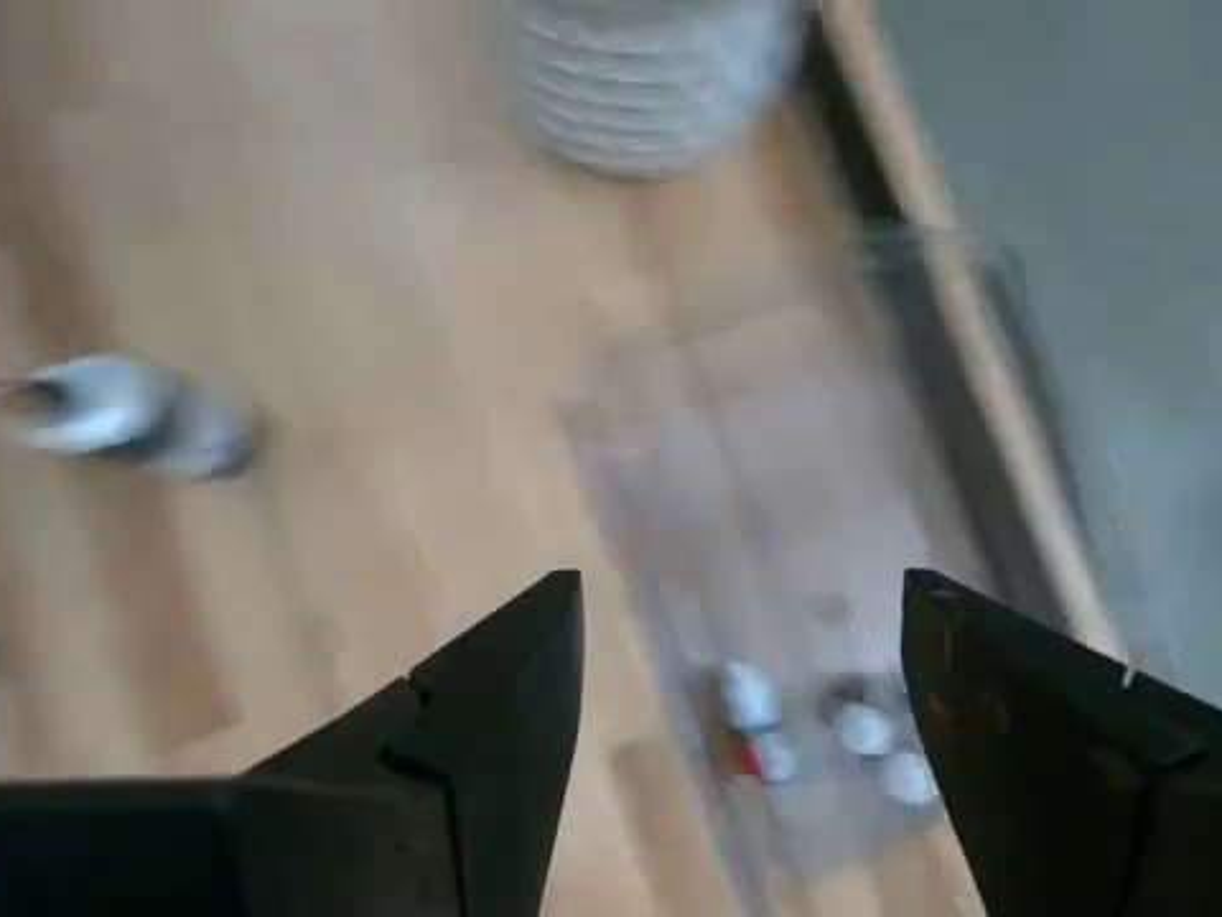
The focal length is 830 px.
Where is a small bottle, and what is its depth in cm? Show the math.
Location: (103, 406)
Edges: (114, 456), (134, 359)
Size in the image = sqrt((134 - 114)**2 + (456 - 359)**2) = 99 px
True size ~ 3.3 cm
Depth = focal length * true size / size in the image = 830 * 3.3 / 99 = 27.7 cm
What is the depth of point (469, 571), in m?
0.351
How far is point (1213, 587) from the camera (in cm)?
121.2
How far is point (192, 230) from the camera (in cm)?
35.9
